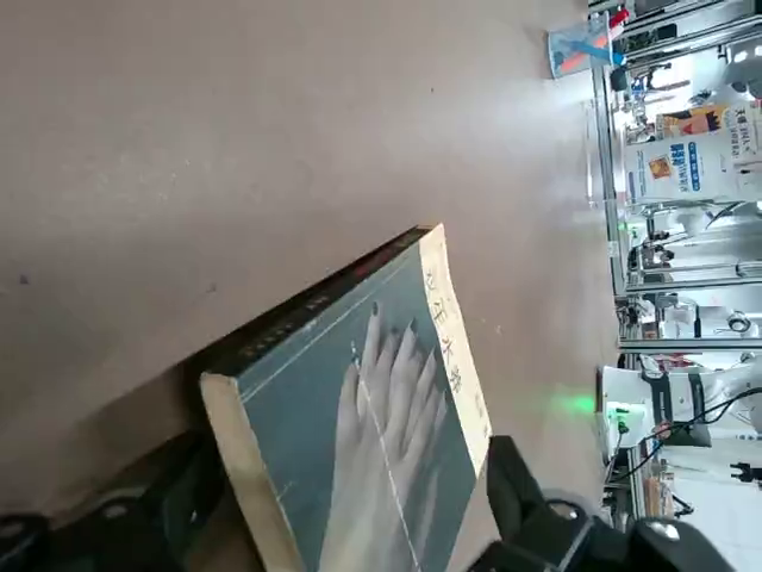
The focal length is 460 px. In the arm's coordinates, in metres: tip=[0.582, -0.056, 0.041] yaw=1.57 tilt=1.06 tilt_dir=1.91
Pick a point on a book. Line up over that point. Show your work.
Book: pixel (368, 416)
Spot straight below the gripper: (330, 439)
Error right in the image ≈ 0.030 m
Error up in the image ≈ 0.006 m
Image right, in the arm's axes = (cos(yaw), sin(yaw)) = (cos(1.57), sin(1.57)) = (0.001, 1.000)
Image up, in the arm's axes = (-sin(yaw), cos(yaw)) = (-1.000, 0.001)
Move = error right · image right + error up · image up = 0.030 · (0.001, 1.000) + 0.006 · (-1.000, 0.001) = (-0.006, 0.030) m
New position = tip + move = (0.582, -0.056) + (-0.006, 0.030) = (0.576, -0.026) m
Distance to move = √((-0.006)² + 0.030²) = 0.031 m
Lined up before moving (within 0.02 m)? 0.031 ≥ 0.02, so no
